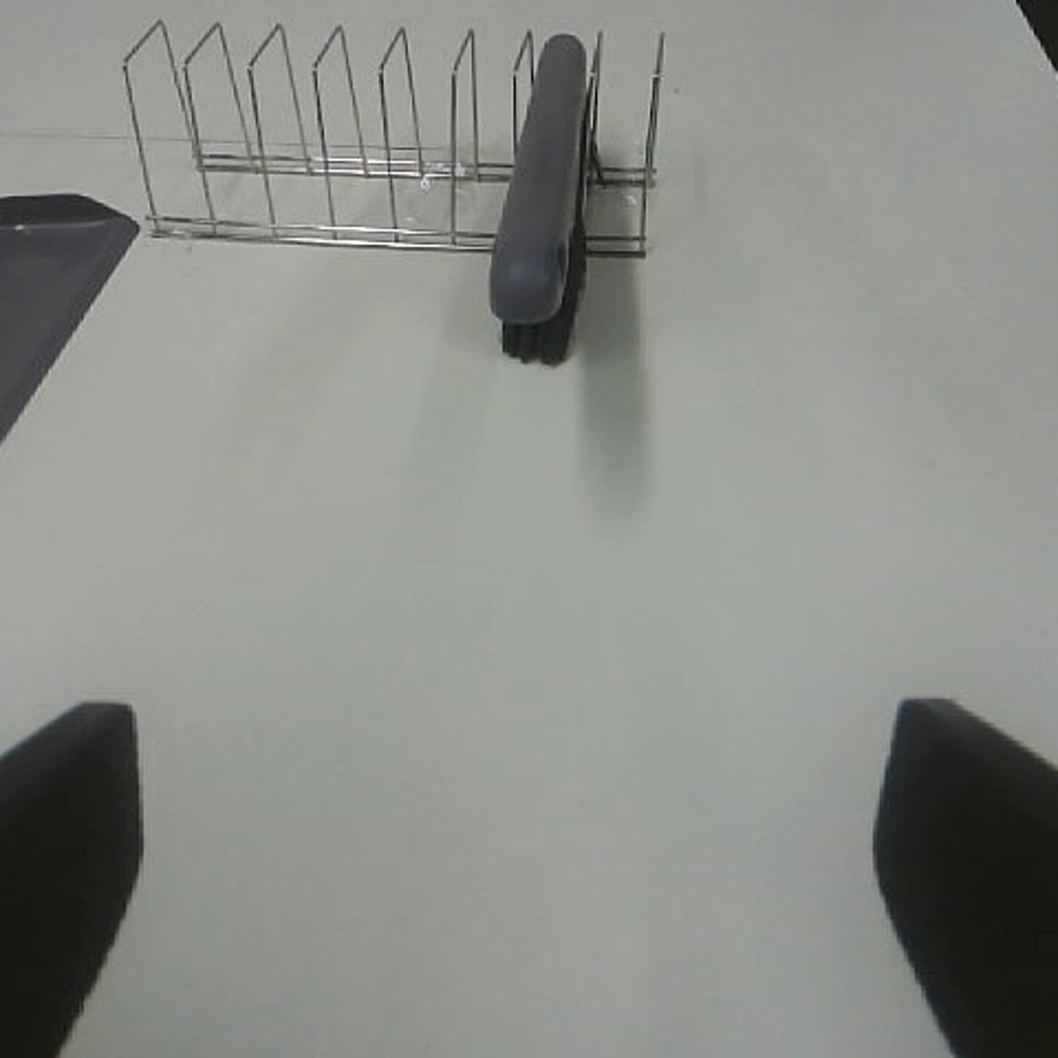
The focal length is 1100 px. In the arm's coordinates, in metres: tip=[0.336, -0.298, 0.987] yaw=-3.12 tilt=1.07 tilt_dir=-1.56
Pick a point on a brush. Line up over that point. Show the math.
Brush: at (536, 186)
Where the gripper would land: below the image
Gap right in the image ≈ 0.024 m
Gap up in the image ≈ 0.363 m
Image right, in the arm's axes = (cos(yaw), sin(yaw)) = (cos(-3.12), sin(-3.12)) = (-1.000, -0.022)
Image up, in the arm's axes = (-sin(yaw), cos(yaw)) = (0.022, -1.000)
Move = gap right × image right + gap up × image up = 0.024 × (-1.000, -0.022) + 0.363 × (0.022, -1.000) = (-0.016, -0.364) m
Target = tip + move = (0.336, -0.298) + (-0.016, -0.364) = (0.320, -0.662) m
Distance to move = √((-0.016)² + (-0.364)²) = 0.364 m
Lined up before moving (within 0.02 m)? 0.364 ≥ 0.02, so no
